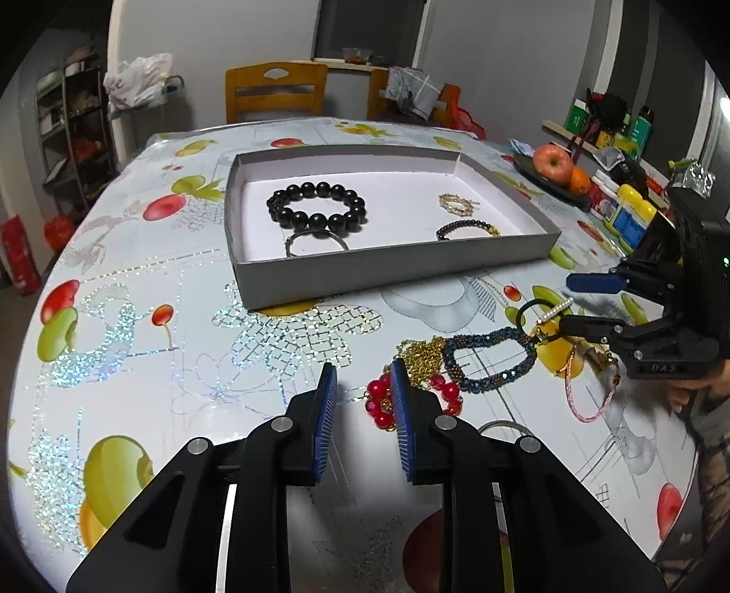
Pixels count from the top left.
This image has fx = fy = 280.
**Question:** how far apart pixel [545, 408] and pixel [414, 273]
(Unit: m) No need to be exact. Just the number.
**Answer:** 0.13

**Question:** From where this photo was taken, how far away is pixel [255, 434] (m)? No need to be exact. Just the number.
**Answer:** 0.06

**Question:** Could you estimate how far pixel [591, 323] is from the camera (m)? No need to be exact. Just the number.
**Answer:** 0.15

**Question:** how far away is pixel [545, 408] from the camera in this shot
(Unit: m) No need to be exact. Just the number.
**Answer:** 0.14

**Question:** More than 0.3 m between the camera and pixel [165, 329]? Yes or no?
**Answer:** no

**Question:** Depth of pixel [414, 273] from the viewer (m)? No need to be exact. Just the number.
**Answer:** 0.19

**Question:** What's the distance to pixel [183, 297] from the camera position (m)? No need to be exact. Just the number.
**Answer:** 0.16

